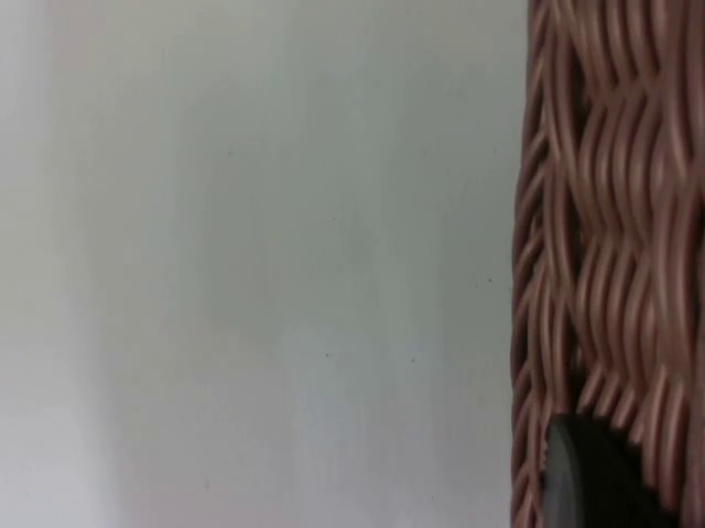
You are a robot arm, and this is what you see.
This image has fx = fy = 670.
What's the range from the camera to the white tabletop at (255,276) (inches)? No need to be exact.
9 inches

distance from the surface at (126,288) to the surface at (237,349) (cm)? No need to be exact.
4 centimeters

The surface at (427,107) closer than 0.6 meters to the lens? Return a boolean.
true

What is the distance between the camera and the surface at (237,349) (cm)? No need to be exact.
22 centimeters

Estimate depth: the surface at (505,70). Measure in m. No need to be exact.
0.27 meters

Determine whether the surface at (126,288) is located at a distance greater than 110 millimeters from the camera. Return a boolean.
true

